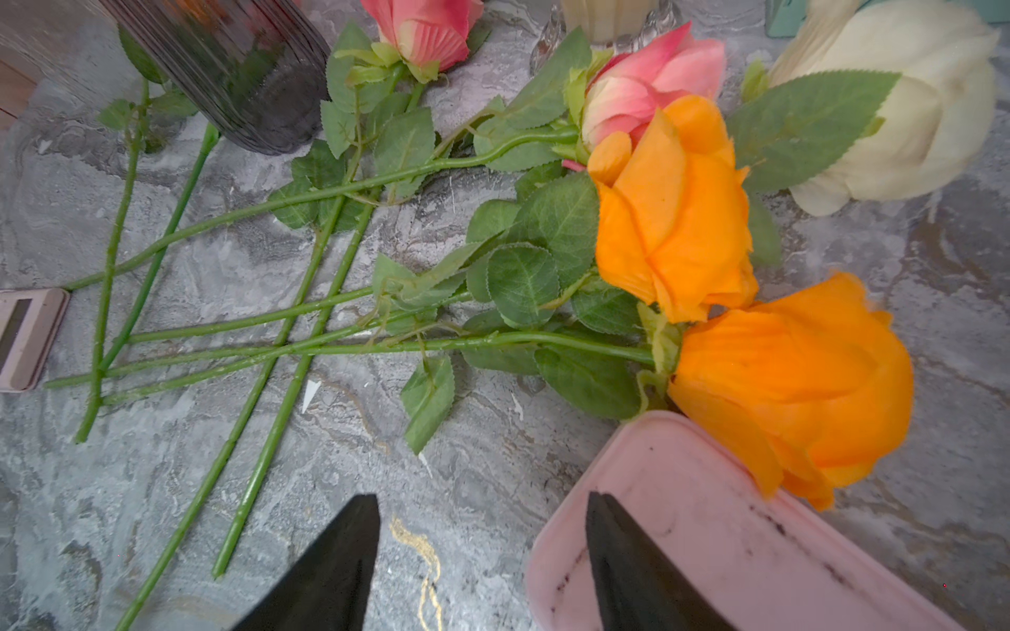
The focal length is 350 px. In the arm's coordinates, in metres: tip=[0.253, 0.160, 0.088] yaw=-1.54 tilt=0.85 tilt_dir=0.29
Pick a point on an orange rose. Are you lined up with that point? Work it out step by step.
Orange rose: at (794, 373)
Going straight down, the gripper lands at: (534, 486)
Error right in the image ≈ 0.088 m
Error up in the image ≈ 0.034 m
Image right, in the arm's axes = (cos(yaw), sin(yaw)) = (cos(-1.54), sin(-1.54)) = (0.031, -1.000)
Image up, in the arm's axes = (-sin(yaw), cos(yaw)) = (1.000, 0.031)
Move = error right * image right + error up * image up = 0.088 * (0.031, -1.000) + 0.034 * (1.000, 0.031) = (0.037, -0.087) m
Target = tip + move = (0.253, 0.160) + (0.037, -0.087) = (0.290, 0.073) m
Length of the move = sqrt(0.037^2 + (-0.087)^2) = 0.095 m
Lined up (within 0.02 m)? 0.095 >= 0.02, so no
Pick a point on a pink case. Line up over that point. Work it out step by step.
Pink case: at (773, 566)
Going straight down, the gripper lands at: (534, 486)
Error right in the image ≈ 0.081 m
Error up in the image ≈ -0.018 m
Image right, in the arm's axes = (cos(yaw), sin(yaw)) = (cos(-1.54), sin(-1.54)) = (0.031, -1.000)
Image up, in the arm's axes = (-sin(yaw), cos(yaw)) = (1.000, 0.031)
Move = error right * image right + error up * image up = 0.081 * (0.031, -1.000) + (-0.018) * (1.000, 0.031) = (-0.015, -0.082) m
Target = tip + move = (0.253, 0.160) + (-0.015, -0.082) = (0.238, 0.078) m
Length of the move = sqrt((-0.015)^2 + (-0.082)^2) = 0.083 m
Lined up before the move (within 0.02 m)? 0.083 >= 0.02, so no
